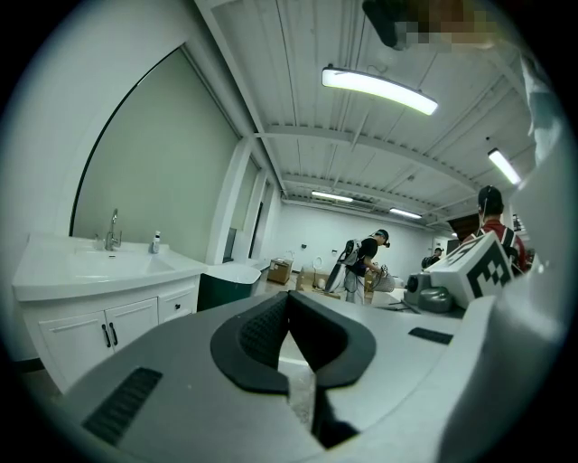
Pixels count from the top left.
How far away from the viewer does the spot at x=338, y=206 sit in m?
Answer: 4.11 m
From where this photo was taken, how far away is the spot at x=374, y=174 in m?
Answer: 2.49 m
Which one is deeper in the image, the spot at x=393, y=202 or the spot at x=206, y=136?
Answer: the spot at x=393, y=202
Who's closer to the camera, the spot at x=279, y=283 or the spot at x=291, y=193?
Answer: the spot at x=279, y=283
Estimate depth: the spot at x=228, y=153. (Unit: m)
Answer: 1.71 m
